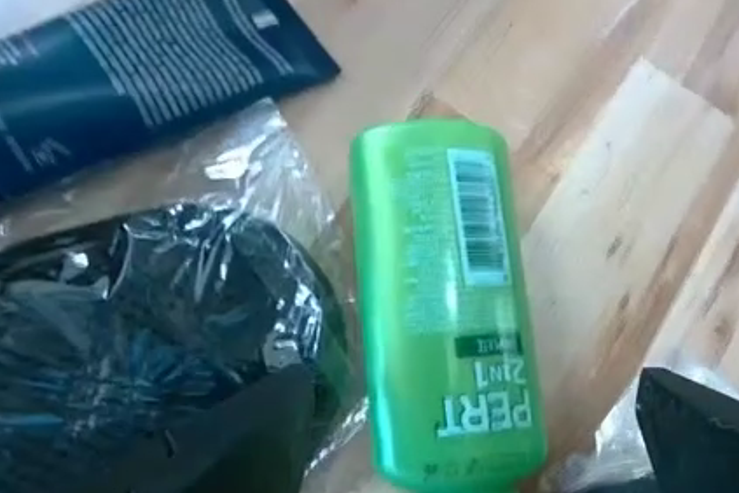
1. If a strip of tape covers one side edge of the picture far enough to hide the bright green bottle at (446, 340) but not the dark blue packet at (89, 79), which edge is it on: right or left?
right
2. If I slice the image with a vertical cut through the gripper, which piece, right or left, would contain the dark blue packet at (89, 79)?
left
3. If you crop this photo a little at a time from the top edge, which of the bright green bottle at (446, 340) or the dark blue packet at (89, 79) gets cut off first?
the dark blue packet
